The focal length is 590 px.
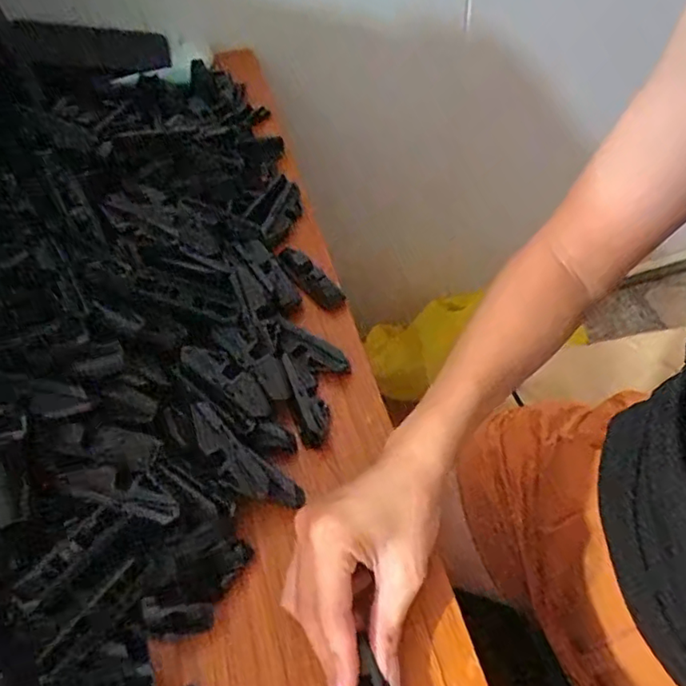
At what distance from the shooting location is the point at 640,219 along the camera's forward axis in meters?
0.337

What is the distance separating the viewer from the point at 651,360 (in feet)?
2.398

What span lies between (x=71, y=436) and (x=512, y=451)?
37.8 centimetres

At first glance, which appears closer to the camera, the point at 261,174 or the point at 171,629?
the point at 171,629

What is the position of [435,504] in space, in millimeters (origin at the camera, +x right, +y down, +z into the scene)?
(49, 86, 310)

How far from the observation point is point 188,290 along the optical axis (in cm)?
40.5

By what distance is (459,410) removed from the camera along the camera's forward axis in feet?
1.107

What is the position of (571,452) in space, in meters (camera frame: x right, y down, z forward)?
(0.193, 0.093, 0.495)

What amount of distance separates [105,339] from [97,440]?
2.45 inches

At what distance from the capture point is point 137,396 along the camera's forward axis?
362 millimetres

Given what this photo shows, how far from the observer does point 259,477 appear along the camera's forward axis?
0.348 m

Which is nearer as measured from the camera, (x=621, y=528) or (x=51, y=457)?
(x=51, y=457)

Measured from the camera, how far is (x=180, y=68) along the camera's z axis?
0.652m

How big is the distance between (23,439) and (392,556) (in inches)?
8.33

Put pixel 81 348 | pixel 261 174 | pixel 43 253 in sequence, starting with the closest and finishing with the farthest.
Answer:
pixel 81 348 < pixel 43 253 < pixel 261 174

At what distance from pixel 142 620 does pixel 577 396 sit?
59.1 cm

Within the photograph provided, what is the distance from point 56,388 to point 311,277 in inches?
8.00

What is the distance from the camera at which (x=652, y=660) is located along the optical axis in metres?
0.385

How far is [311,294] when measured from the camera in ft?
1.487

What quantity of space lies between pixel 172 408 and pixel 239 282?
0.115 meters

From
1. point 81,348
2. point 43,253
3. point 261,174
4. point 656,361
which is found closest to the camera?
point 81,348

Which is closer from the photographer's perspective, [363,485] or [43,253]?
[363,485]

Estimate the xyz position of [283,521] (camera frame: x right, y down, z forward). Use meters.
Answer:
(-0.036, 0.109, 0.359)
